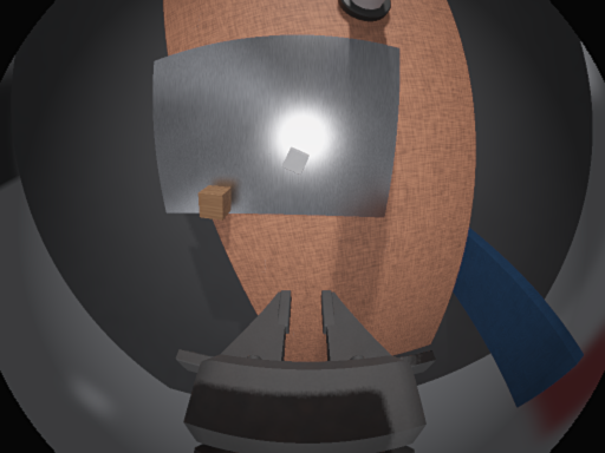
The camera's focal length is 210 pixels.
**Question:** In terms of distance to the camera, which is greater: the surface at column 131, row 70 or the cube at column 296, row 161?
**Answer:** The surface at column 131, row 70.

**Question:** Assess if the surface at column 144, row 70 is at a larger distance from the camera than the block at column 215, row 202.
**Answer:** Yes.

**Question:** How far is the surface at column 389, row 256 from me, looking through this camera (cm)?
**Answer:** 42.0 cm.

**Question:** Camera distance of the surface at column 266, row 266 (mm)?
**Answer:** 434 mm.

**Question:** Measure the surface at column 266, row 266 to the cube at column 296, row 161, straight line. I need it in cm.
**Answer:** 23.5 cm.

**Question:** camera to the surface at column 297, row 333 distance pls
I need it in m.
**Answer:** 0.547 m.

